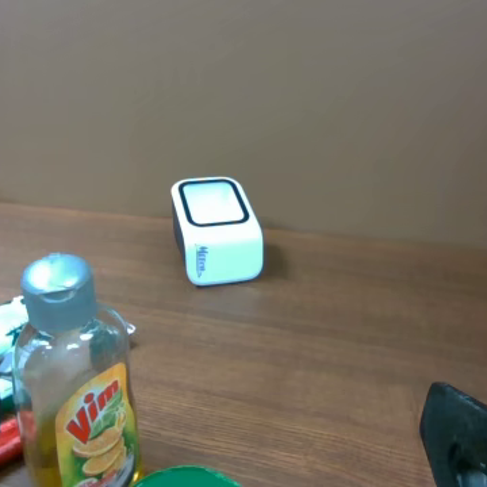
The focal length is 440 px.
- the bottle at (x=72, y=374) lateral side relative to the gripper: left
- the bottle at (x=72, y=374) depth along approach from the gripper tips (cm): 8.4
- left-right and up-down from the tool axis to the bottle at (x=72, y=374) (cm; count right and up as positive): -6.3, -6.6
